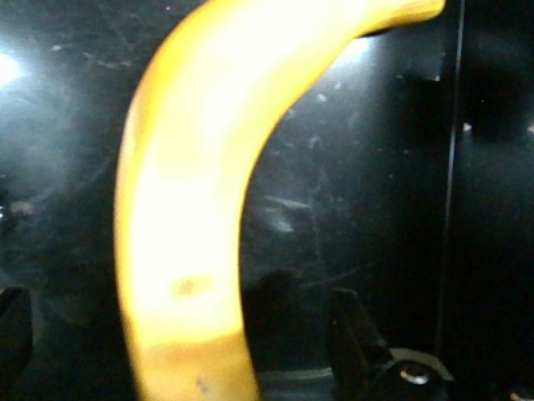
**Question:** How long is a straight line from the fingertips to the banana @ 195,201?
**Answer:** 0.058 meters

